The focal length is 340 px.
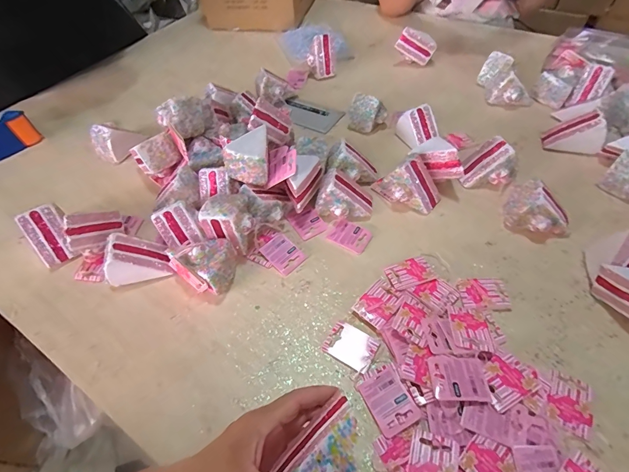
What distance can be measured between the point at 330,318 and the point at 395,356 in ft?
0.306

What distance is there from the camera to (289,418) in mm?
276

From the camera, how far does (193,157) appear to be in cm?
58.8

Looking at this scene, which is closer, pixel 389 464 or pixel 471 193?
pixel 389 464

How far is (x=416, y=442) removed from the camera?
356mm

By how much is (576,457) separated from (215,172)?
576mm

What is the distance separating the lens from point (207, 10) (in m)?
1.037

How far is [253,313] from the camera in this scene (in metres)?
0.463

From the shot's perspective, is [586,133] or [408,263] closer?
[408,263]

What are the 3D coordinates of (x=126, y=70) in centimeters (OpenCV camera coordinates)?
(-52.7, -46.4, 94.8)

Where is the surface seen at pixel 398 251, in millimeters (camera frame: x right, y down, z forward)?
(127, 23, 508)

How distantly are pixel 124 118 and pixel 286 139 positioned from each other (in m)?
0.486

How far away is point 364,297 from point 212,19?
40.70 inches

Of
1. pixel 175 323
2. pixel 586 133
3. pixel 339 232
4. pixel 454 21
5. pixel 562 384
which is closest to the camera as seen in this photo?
pixel 562 384

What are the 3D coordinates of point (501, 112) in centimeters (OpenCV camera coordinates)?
(41.0, -27.0, 74.1)

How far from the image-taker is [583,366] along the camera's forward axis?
40.1cm

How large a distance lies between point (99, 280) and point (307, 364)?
344 mm

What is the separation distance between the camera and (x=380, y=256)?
50.4 cm

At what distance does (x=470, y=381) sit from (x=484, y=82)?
27.14 inches

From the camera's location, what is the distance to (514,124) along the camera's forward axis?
2.324 feet

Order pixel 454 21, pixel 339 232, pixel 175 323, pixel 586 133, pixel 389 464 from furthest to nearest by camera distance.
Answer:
pixel 454 21 > pixel 586 133 > pixel 339 232 > pixel 175 323 > pixel 389 464

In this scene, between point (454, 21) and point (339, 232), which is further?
point (454, 21)

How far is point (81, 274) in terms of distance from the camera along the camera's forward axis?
0.517 m
